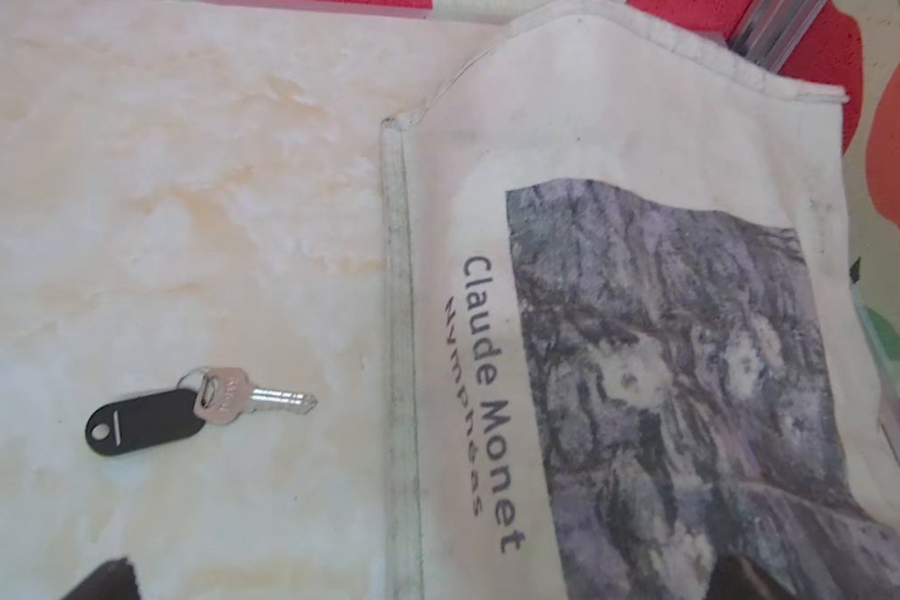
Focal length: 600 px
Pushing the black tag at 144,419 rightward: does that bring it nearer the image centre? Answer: Yes
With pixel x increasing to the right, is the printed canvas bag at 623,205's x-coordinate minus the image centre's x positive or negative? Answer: Positive
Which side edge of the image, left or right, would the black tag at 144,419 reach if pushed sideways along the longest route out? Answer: Right
